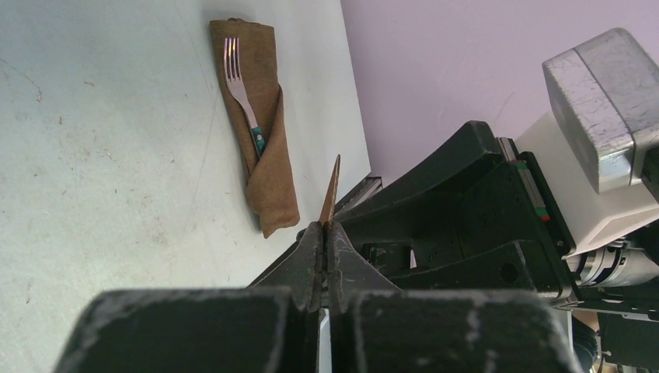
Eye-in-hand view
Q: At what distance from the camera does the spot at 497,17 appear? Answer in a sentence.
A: That's 62.5 centimeters.
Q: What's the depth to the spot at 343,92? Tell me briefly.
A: 67.3 centimeters, roughly.
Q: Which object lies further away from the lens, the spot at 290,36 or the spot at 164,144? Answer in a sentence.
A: The farther one is the spot at 290,36.
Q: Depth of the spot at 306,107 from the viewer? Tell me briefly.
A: Close to 54.2 centimeters.
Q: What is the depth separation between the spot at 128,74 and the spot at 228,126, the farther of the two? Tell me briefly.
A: Around 10.2 centimeters, I think.
